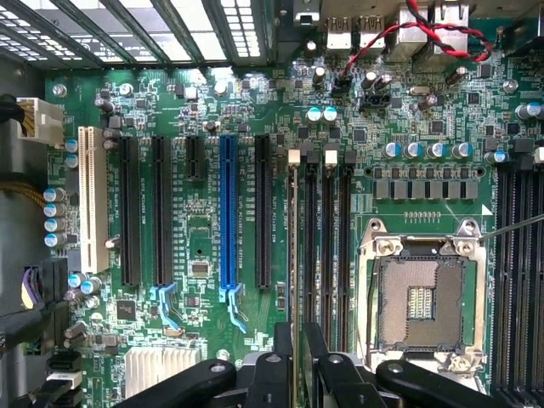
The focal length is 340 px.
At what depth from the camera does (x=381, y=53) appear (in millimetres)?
196

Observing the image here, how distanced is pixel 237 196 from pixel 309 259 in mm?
58

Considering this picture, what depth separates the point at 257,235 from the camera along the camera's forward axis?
202mm

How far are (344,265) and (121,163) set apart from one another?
14.7 centimetres

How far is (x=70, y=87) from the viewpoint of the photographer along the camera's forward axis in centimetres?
20.4

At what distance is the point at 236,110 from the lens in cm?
20.2

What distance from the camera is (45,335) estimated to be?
188mm

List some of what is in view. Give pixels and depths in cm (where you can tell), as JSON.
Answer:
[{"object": "bare CPU socket", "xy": [421, 297], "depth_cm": 20.1}, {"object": "ram", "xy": [295, 256]}]

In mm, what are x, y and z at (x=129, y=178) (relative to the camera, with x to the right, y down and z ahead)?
(-85, -17, 199)

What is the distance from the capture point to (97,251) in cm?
19.6

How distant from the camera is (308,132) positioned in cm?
20.1

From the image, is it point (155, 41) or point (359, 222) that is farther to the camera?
point (359, 222)

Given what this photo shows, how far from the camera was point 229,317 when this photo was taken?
208 mm

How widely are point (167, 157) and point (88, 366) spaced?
0.144m

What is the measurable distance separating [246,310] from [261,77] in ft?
0.468

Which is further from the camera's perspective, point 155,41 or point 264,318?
point 264,318

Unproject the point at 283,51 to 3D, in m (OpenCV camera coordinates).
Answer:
(0.007, -0.094, 0.200)
